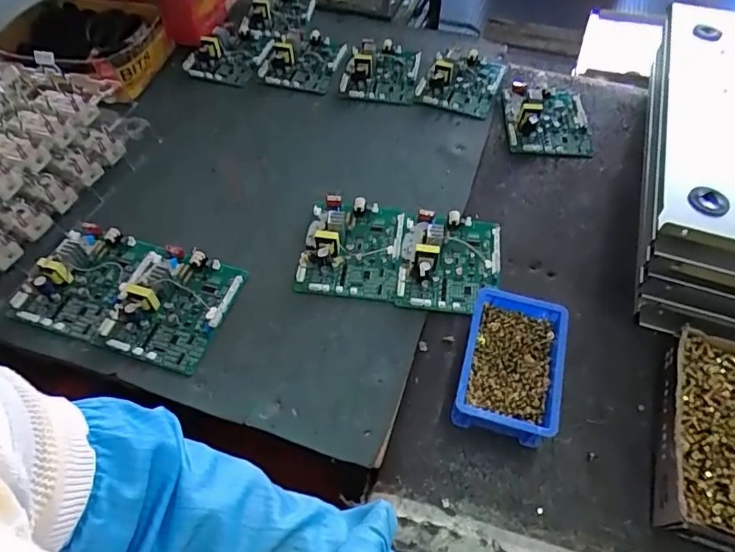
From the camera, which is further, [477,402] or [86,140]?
[86,140]

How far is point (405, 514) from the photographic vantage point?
481mm

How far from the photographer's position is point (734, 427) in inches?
19.74

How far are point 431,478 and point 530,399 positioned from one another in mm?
127

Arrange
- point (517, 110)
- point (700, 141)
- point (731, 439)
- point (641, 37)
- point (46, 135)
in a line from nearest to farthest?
point (731, 439)
point (700, 141)
point (46, 135)
point (517, 110)
point (641, 37)

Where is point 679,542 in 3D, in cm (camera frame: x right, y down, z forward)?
(29.1, 24.9, 47.0)

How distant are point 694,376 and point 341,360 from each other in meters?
0.369

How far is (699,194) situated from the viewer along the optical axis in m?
0.538

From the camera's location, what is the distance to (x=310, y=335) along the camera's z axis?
0.590 metres

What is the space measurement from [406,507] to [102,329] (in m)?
0.400

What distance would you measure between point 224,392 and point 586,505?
15.18 inches

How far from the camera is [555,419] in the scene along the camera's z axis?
48.5 centimetres

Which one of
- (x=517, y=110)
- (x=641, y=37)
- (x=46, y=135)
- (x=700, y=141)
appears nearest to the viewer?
(x=700, y=141)

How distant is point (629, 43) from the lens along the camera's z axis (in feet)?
4.089

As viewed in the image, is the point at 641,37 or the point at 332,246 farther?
the point at 641,37

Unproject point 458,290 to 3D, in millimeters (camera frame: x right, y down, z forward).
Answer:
(111, 18, 617)

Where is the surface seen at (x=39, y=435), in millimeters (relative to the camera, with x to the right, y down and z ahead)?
(-149, 73, 229)

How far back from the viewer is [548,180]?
2.426ft

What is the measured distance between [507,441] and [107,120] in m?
0.716

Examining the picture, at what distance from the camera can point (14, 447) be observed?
0.700ft

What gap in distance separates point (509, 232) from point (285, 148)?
1.139ft

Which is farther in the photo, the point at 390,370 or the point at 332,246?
the point at 332,246

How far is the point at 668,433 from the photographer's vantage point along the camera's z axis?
497mm
